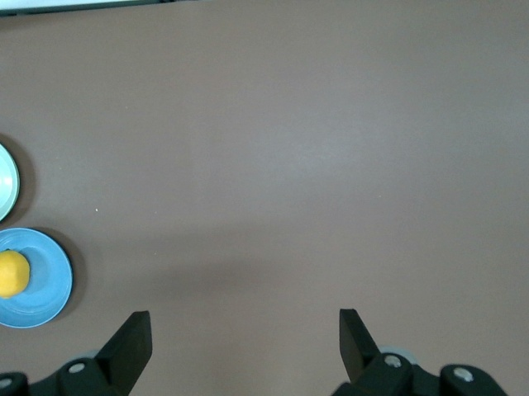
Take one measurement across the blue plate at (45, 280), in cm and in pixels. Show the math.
True size: about 19.0 cm
Edges: (36, 230), (36, 326)
Size in the image = 326 - 230 = 96 px
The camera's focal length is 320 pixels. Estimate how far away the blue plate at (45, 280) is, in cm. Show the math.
Depth = focal length * true size / size in the image = 320 * 19.0 / 96 = 63.3 cm
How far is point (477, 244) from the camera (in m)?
0.628
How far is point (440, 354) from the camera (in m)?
0.642
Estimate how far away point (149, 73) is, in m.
0.614
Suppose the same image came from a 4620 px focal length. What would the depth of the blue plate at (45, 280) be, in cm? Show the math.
Depth = focal length * true size / size in the image = 4620 * 19.0 / 96 = 914.4 cm
